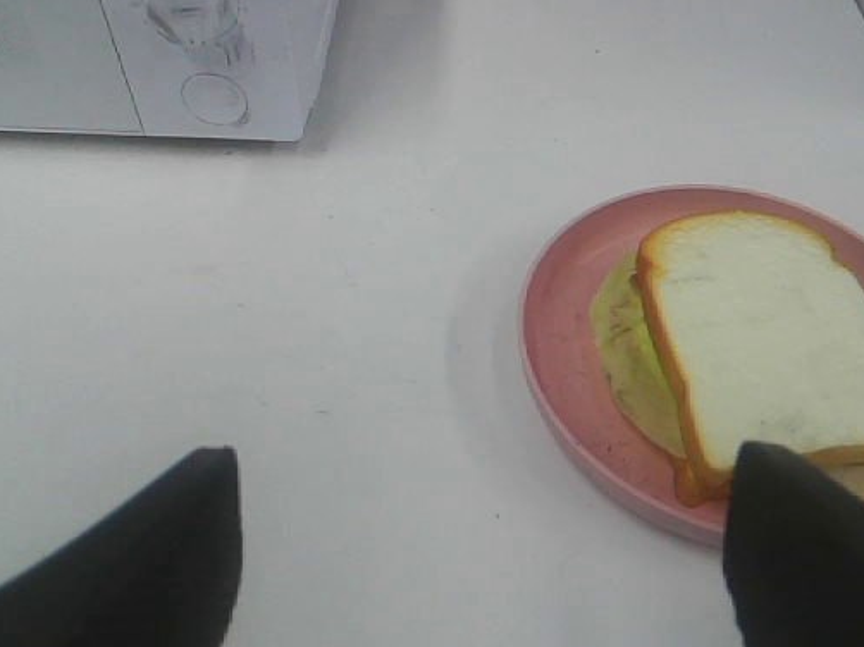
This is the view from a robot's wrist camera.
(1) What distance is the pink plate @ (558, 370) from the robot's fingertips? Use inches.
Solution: 11.9
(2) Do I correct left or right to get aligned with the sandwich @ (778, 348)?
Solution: right
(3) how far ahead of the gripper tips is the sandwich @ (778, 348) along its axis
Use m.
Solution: 0.240
